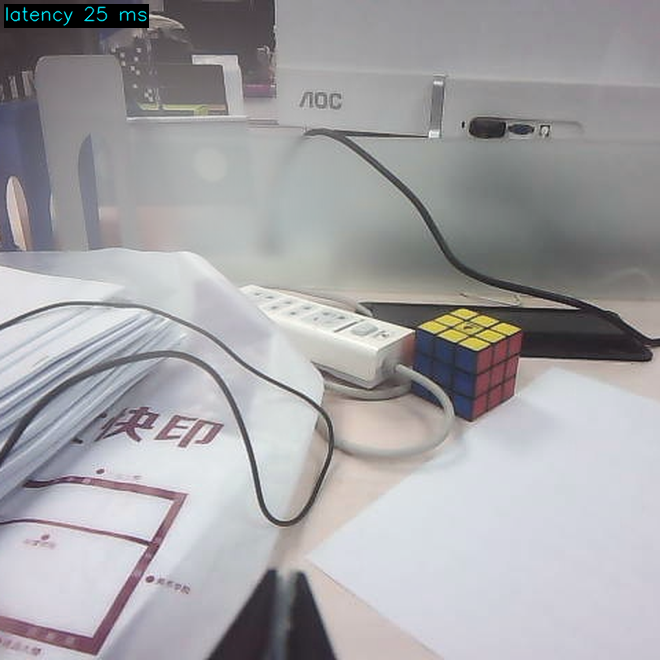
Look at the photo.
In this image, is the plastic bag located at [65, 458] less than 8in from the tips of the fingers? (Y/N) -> N.
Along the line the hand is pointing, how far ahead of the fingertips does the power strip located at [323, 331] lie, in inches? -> 14.4in more.
